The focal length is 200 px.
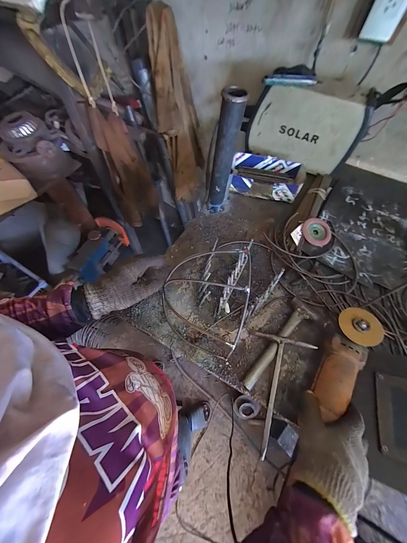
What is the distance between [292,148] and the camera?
0.677 metres

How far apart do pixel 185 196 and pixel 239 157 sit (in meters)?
0.528

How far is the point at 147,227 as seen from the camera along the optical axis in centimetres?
128.0

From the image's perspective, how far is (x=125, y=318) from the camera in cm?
45.3

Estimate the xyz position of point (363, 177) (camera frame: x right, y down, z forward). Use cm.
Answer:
(60.1, -35.1, 75.2)

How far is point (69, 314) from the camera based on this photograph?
347 mm

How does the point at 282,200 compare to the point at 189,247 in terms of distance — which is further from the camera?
the point at 282,200

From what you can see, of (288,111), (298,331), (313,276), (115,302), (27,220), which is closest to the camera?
(115,302)

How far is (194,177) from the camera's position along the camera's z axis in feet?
3.666

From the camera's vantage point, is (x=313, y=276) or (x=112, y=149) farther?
(x=112, y=149)

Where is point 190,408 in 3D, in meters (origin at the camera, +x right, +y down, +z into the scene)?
(-0.070, 0.765, 1.119)

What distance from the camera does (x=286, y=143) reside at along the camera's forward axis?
67.4 cm

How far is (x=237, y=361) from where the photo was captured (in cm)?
43.0

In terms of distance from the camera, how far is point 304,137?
64.5cm

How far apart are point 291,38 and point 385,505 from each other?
1.944m

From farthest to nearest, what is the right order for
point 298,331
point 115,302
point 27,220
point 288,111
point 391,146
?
point 27,220
point 391,146
point 288,111
point 298,331
point 115,302

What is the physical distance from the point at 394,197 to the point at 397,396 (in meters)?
0.638

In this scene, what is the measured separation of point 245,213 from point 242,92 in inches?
12.18

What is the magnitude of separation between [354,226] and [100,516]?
2.575 feet

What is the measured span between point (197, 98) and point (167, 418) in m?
1.149

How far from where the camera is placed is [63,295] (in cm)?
35.0

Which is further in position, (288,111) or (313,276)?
(288,111)

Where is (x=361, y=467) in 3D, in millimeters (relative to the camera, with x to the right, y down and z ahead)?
(222, 275, 281)
